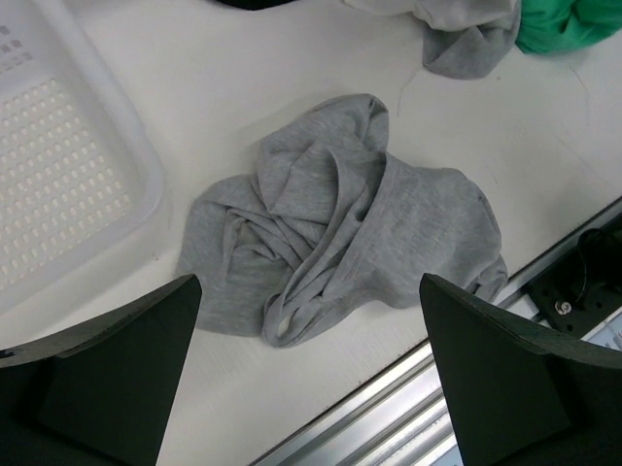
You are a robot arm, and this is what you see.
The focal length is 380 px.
[request] sideways offset the white basket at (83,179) vs gripper
Use millimeters. Leave out the unit. Use signs: + is left.
[reply] 218
[request] What is the depth gap between the gripper fingertips and the grey garment at (337,227), along the approach direction only? Use millimeters. Leave out the unit.
[reply] 126
[request] I need to line up with the grey garment at (337,227). How far sideways? Use millimeters. Leave out the unit. Positive means left.
[reply] -22
[request] Along the approach direction, how far is the white basket past the fingertips? Use millimeters. Leave out the unit.
[reply] 190
